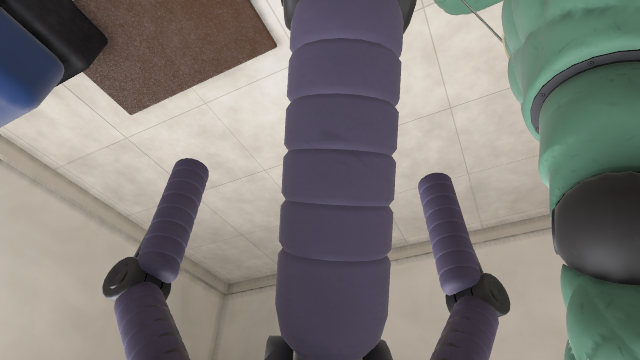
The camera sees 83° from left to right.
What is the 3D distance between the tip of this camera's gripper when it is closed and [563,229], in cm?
33.0

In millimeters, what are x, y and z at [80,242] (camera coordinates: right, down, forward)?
(-1370, 358, 2073)

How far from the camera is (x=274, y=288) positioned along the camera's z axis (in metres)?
2.868

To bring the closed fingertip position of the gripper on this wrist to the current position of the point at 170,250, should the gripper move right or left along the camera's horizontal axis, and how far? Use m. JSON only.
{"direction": "left", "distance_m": 0.049}

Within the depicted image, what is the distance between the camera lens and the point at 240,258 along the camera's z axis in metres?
2.745

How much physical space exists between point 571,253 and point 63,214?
2.380 metres

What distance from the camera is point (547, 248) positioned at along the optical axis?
2.153m

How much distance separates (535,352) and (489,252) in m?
0.602

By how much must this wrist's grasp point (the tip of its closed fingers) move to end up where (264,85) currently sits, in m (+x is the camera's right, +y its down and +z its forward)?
(-0.241, -0.388, 1.443)

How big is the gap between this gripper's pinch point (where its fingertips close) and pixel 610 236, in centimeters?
31.7

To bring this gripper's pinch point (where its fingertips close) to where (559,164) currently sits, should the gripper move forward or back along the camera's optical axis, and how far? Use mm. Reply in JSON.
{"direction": "forward", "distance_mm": 262}

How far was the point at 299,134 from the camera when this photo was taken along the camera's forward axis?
0.040 metres

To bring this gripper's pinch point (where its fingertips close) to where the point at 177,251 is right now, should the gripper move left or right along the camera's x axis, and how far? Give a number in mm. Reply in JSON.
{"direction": "left", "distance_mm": 47}

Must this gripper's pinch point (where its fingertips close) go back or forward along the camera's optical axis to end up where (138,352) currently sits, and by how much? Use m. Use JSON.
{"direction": "back", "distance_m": 0.038}

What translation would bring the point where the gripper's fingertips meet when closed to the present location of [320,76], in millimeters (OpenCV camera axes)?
(0, 11, -90)

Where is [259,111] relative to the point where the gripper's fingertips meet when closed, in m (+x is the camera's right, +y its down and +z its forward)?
(-0.280, -0.296, 1.551)

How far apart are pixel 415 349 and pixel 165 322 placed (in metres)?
2.337

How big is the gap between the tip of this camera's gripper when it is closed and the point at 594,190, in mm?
331

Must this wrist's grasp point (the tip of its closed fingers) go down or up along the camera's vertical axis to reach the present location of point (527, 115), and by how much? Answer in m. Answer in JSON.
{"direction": "up", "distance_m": 0.064}

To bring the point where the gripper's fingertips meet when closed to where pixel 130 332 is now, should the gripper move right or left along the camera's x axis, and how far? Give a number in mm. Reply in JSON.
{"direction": "left", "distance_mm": 51}
